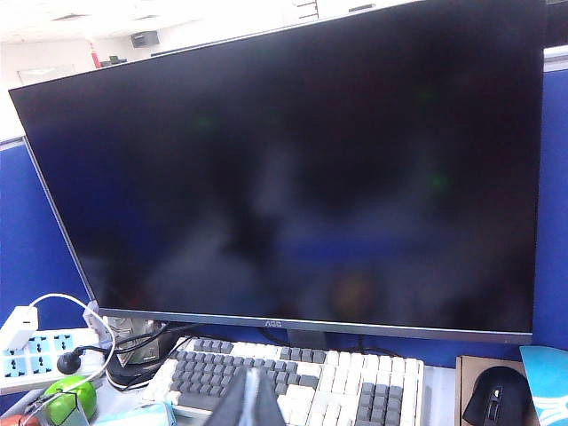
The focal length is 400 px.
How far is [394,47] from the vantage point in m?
0.360

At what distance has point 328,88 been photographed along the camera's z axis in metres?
0.393

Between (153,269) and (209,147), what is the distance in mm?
219

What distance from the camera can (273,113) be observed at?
42.0 centimetres

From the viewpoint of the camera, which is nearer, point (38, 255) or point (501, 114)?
point (501, 114)

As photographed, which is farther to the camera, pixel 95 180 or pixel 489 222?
pixel 95 180

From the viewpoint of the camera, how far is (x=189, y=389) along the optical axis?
2.148 feet

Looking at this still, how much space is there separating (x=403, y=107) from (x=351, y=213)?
0.127m

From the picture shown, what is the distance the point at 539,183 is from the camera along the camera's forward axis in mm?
382

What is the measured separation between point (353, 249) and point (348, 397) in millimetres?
245

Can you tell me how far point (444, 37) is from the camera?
34.7 centimetres

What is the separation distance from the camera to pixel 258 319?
567 mm

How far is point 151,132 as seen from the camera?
0.472m

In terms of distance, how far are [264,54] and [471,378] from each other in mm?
527

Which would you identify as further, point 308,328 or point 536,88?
point 308,328

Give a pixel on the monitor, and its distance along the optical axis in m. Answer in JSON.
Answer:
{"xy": [293, 177], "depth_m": 0.450}

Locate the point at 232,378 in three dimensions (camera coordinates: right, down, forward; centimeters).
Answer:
(-9.1, 26.9, 65.4)

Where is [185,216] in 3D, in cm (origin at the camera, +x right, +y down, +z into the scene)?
(-13.3, 0.6, 51.7)
